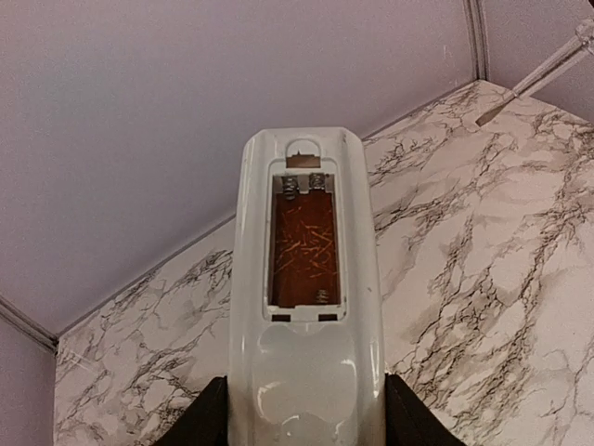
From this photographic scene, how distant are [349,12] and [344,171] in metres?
0.499

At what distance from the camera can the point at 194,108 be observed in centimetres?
44.8

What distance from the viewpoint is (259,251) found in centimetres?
9.8

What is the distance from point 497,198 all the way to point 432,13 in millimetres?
424

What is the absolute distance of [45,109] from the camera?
1.108 feet

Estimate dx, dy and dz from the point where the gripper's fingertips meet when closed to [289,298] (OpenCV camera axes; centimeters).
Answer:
(-0.5, -3.2, 0.2)

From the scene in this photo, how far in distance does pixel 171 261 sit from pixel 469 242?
478 mm

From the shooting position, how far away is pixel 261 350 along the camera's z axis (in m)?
0.084

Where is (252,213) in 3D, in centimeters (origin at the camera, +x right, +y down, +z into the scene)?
(-1.7, -0.6, 10.4)

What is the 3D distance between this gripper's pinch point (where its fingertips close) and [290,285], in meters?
0.036

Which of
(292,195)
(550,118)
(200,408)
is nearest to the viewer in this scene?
(200,408)

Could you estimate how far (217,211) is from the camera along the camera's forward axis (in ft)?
1.841

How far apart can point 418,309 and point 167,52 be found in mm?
479

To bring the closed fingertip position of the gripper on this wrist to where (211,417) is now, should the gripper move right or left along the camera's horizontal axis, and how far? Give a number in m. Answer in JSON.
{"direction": "left", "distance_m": 0.026}

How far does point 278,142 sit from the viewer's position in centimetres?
11.4

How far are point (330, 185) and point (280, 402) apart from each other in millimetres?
73

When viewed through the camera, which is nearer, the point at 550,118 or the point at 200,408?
the point at 200,408

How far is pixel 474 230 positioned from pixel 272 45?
1.331 ft

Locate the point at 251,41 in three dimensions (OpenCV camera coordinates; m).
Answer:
(-0.079, -0.293, 0.425)

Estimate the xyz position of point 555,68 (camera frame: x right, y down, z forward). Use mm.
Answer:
(515, -328, 435)

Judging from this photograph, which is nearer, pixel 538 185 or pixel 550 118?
pixel 538 185

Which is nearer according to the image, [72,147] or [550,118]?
[72,147]

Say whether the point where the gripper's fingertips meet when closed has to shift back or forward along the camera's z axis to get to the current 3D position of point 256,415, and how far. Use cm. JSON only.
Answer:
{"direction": "back", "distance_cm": 1.7}

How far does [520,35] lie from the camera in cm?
46.7

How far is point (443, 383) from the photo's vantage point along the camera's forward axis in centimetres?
25.2

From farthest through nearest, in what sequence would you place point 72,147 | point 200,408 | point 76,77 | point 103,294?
point 103,294 → point 72,147 → point 76,77 → point 200,408

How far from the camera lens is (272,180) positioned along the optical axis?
0.108 meters
